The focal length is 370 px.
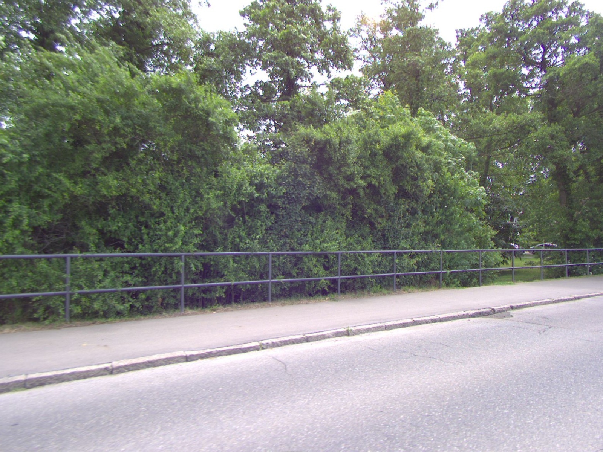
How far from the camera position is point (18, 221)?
6125 millimetres

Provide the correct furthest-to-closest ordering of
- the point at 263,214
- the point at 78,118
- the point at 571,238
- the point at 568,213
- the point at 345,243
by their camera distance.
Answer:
1. the point at 568,213
2. the point at 571,238
3. the point at 345,243
4. the point at 263,214
5. the point at 78,118

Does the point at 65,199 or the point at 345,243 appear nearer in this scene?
the point at 65,199

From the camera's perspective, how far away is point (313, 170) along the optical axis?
9695mm

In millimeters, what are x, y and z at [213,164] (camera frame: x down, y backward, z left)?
(-1359, -8477, 2032)

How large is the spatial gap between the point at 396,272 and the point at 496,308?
110 inches

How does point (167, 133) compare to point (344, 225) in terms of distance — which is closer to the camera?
point (167, 133)

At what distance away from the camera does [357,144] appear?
1083 centimetres

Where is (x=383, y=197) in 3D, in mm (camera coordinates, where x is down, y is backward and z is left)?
(-787, -10544, -2308)

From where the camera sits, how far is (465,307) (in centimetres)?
802

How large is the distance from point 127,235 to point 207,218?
163 cm

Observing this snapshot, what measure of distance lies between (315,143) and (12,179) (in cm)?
621

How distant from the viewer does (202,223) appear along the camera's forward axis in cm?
805

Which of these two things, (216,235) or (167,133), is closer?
(167,133)

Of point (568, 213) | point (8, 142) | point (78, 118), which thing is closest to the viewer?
point (8, 142)

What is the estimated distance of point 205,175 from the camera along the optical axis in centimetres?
806

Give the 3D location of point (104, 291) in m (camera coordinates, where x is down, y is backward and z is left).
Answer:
(1.13, -6.56, 3.53)

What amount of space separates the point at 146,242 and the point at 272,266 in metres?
2.81

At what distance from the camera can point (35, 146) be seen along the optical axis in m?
6.84

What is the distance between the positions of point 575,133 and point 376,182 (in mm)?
15164

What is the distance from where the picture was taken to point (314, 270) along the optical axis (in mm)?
9145

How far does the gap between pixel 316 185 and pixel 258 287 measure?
9.00 feet

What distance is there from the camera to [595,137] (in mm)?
18202
